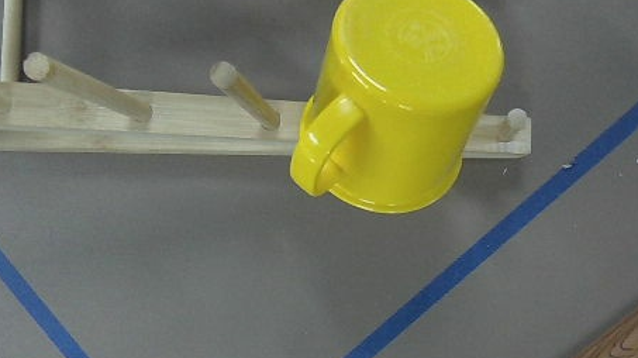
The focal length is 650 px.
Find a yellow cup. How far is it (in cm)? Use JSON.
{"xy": [413, 59], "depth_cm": 23.5}
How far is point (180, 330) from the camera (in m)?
0.351
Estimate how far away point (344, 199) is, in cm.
28.2
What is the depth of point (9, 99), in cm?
27.4
